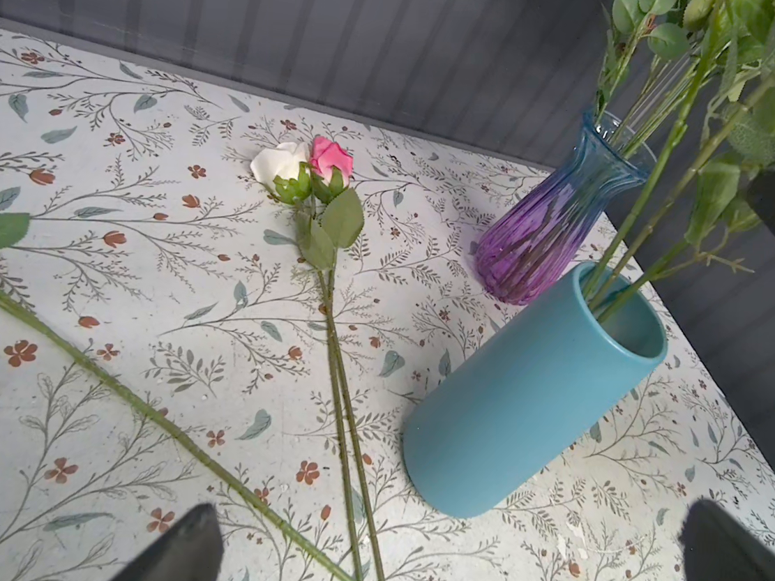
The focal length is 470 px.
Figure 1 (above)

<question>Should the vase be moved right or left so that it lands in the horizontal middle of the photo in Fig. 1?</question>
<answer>Left.</answer>
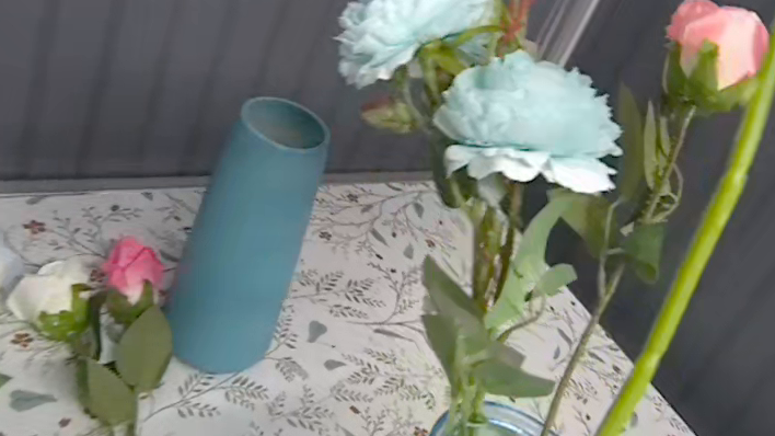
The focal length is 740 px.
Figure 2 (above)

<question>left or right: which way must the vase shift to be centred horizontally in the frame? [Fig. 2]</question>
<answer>Right.</answer>
